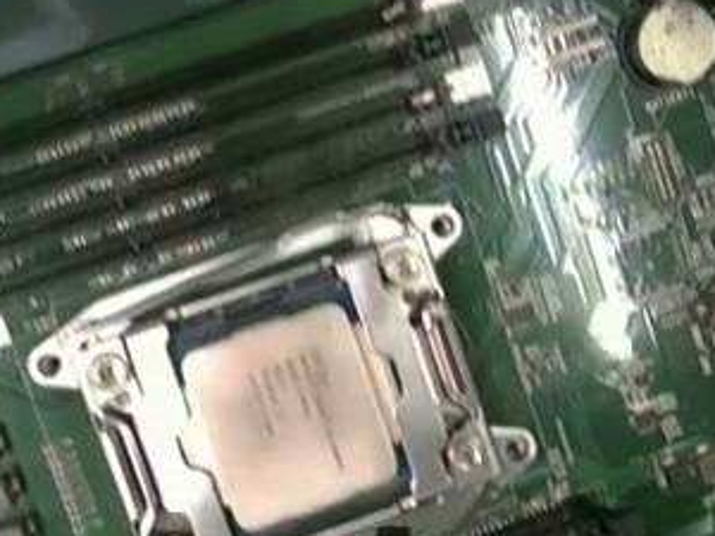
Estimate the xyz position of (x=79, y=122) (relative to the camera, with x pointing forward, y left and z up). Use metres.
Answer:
(0.205, 0.061, 0.032)

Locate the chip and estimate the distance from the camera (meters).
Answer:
(294, 410), 0.211 meters

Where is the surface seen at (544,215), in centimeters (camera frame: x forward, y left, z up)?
(22.4, -4.4, 1.3)

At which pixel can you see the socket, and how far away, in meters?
[137, 465], 0.211 meters

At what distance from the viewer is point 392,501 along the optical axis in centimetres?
21.9

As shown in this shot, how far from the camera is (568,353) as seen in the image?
0.228 meters

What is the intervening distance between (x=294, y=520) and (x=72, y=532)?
0.164ft

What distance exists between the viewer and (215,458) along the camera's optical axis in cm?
21.0

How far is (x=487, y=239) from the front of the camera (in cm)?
22.3

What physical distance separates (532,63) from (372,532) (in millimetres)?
114

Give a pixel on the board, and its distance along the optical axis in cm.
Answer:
[701,222], 23.1 cm

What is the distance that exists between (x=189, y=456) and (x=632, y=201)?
0.119 m

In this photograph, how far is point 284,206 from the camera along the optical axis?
0.699 feet

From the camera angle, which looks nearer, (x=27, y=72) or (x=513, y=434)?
(x=27, y=72)

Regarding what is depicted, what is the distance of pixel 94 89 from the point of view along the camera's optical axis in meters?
0.207

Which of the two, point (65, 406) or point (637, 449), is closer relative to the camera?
point (65, 406)

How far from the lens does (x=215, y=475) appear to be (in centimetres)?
21.1

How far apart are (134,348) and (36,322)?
0.077 feet

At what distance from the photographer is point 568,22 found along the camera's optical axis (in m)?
0.222
